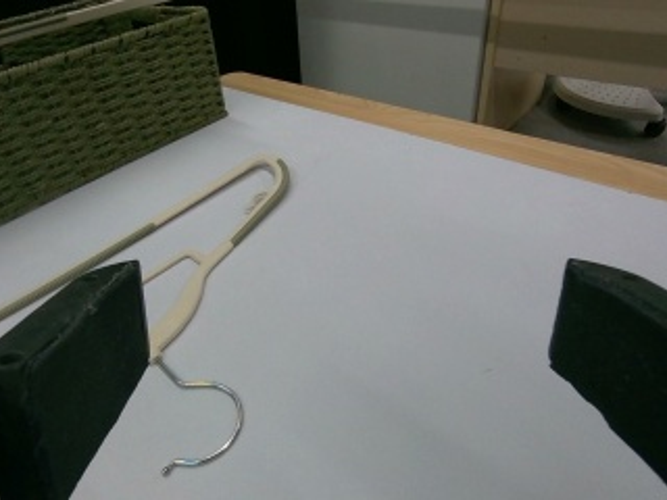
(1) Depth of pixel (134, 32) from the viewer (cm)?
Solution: 43.0 centimeters
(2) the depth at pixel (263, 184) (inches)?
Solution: 16.6 inches
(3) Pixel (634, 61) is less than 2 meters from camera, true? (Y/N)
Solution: Y
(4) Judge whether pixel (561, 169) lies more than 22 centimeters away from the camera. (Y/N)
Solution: Y
